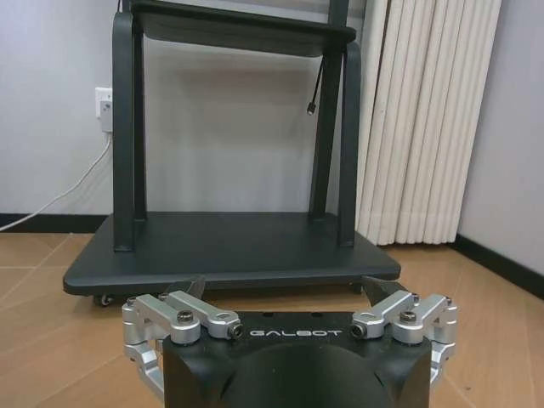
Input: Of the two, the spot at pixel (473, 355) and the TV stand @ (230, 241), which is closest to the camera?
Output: the spot at pixel (473, 355)
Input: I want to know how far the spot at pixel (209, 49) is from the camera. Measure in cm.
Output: about 94.7 centimeters
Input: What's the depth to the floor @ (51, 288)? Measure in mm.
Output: about 716 millimeters
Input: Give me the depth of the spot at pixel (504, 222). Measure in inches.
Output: about 37.1 inches
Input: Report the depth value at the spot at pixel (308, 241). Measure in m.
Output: about 0.849 meters
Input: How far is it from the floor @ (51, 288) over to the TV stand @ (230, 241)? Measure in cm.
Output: about 40.3 centimeters
